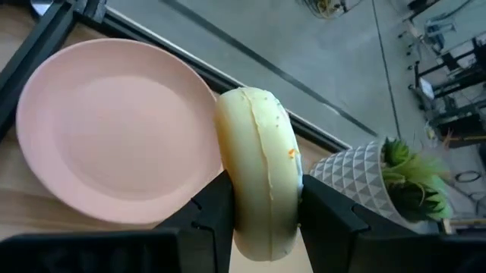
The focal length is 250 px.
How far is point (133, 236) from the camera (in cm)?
3.4
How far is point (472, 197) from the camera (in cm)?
359.8
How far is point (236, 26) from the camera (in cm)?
179.8
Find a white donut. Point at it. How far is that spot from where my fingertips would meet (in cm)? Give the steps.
Where the fingertips would meet: at (267, 182), depth: about 11.0 cm
White donut: at (260, 178), depth: about 8.6 cm
Ahead = object depth - fingertip depth = 8.6 - 11.0 = -2.4 cm
Right of the fingertips: about -0.5 cm
Down from the fingertips: about -0.5 cm
Straight-line distance = sqrt(ahead^2 + right^2 + down^2) = sqrt((-2.4)^2 + (-0.5)^2 + (-0.5)^2) = 2.5 cm
